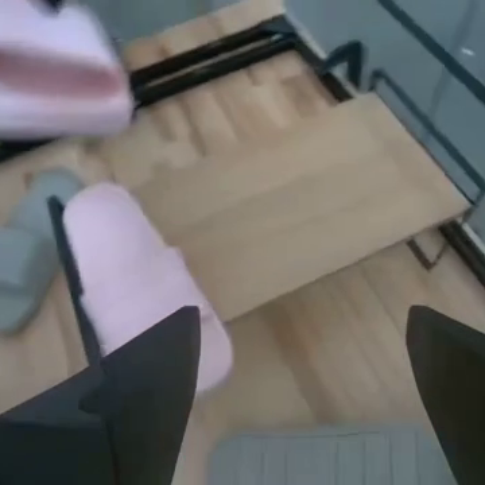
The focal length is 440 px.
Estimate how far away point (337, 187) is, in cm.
47.1
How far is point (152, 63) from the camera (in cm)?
80.1
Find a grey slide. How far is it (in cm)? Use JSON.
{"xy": [16, 255], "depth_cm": 57.5}
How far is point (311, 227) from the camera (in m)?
0.450
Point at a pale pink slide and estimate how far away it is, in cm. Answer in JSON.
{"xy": [139, 284], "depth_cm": 37.5}
